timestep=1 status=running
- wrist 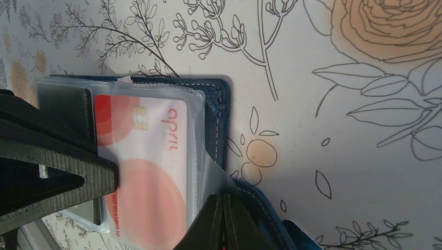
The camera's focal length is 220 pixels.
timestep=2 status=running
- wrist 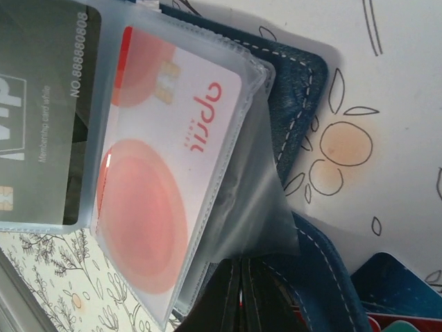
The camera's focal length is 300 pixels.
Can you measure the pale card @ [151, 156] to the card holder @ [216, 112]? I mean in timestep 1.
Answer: 1.6 in.
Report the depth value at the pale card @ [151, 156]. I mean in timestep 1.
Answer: 4.2 in.
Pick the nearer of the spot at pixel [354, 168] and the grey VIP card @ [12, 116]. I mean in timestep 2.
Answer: The spot at pixel [354, 168].
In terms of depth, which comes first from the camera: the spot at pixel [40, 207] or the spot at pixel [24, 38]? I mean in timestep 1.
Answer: The spot at pixel [40, 207].
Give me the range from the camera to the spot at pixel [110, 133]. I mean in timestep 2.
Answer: 4.3 in.
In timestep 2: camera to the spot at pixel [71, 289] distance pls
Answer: 6.9 in.
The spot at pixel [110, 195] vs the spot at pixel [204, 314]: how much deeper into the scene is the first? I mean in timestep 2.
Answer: 2.1 in.
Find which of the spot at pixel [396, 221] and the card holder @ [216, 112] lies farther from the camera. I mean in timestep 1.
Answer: The card holder @ [216, 112].
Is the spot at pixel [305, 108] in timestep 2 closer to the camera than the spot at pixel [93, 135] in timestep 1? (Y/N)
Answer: Y.
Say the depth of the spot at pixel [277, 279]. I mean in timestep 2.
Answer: 3.5 in.
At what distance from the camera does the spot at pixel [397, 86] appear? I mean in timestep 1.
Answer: 2.4 in.
